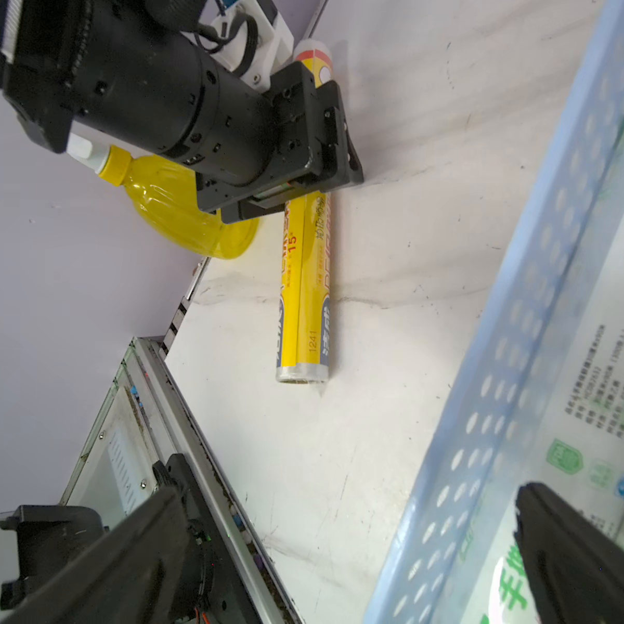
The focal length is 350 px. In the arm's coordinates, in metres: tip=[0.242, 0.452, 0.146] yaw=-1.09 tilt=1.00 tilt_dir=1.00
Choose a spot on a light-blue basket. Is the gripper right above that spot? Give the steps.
Light-blue basket: at (465, 486)
Where the gripper would land: (426, 490)
Offset right in the picture ≈ 0.004 m
Offset up in the picture ≈ 0.000 m
Picture right, in the arm's axes = (cos(yaw), sin(yaw)) = (cos(-1.09), sin(-1.09)) = (0.462, -0.887)
Picture up, in the arm's axes = (-sin(yaw), cos(yaw)) = (0.887, 0.462)
Move = offset right · picture right + offset up · picture up = 0.004 · (0.462, -0.887) + 0.000 · (0.887, 0.462) = (0.002, -0.004) m
Target = tip + move = (0.242, 0.452) + (0.002, -0.004) = (0.244, 0.448) m
Distance to move = √(0.002² + (-0.004)²) = 0.004 m
Lined up (within 0.02 m)? 0.004 < 0.02, so yes
